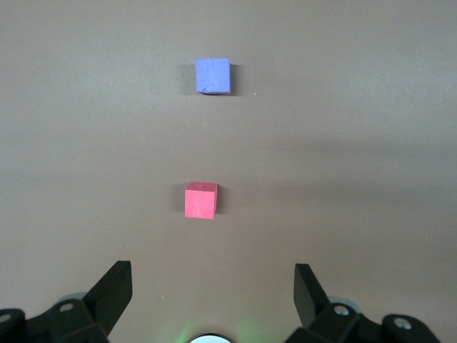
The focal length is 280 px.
Jaw opening for the pinkish-red cube at 201,201? Report lengths in mm.
67
If I drew a straight line from the pinkish-red cube at 201,201 to the purple-blue cube at 213,76, how long would it be? Report lengths in mm.
242
